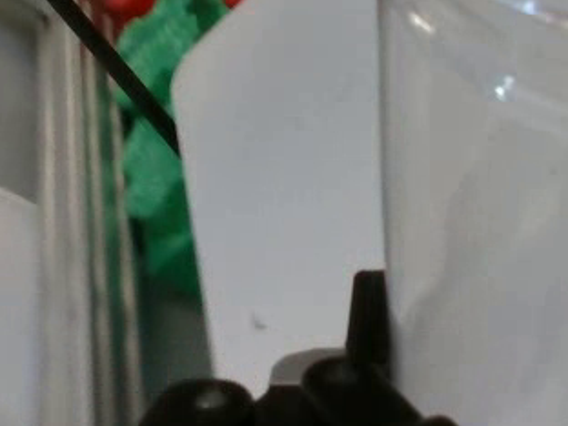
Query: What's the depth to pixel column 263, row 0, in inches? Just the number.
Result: 33.4
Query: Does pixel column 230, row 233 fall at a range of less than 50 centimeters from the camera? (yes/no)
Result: no
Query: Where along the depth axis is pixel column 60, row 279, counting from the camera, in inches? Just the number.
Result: 35.5
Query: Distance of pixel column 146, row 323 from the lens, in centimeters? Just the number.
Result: 92.5
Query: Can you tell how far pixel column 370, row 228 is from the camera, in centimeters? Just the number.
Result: 64.4
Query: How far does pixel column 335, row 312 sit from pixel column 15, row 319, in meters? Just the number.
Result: 0.360
